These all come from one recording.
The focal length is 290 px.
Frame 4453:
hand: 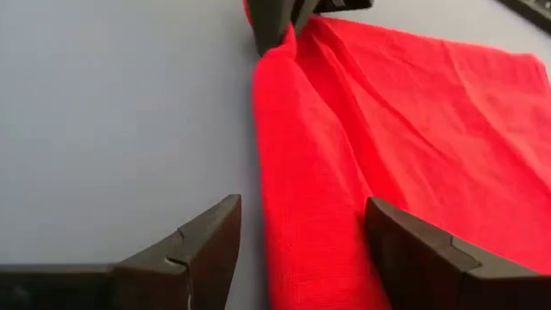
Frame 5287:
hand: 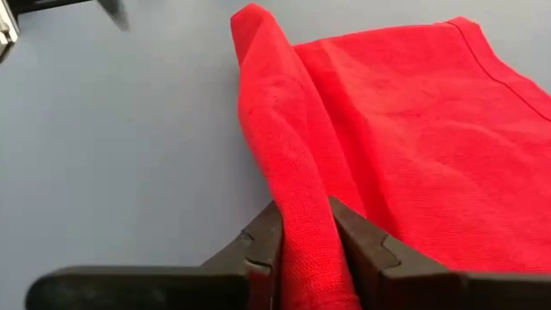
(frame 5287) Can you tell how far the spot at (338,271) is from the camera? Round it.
~0.08 m
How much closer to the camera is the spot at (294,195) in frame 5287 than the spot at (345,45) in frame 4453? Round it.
0.11 m
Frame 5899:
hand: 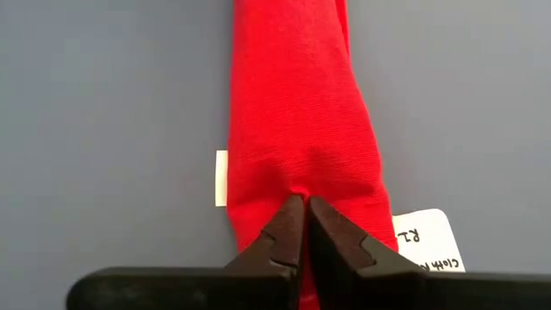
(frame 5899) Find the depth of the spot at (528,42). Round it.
~0.17 m
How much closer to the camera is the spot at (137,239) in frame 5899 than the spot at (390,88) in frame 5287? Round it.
0.06 m
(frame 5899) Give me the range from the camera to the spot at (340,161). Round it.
~0.11 m
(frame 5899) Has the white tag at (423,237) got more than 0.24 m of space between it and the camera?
No
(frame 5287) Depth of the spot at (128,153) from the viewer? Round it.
~0.16 m
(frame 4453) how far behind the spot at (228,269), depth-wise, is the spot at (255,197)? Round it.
~0.04 m
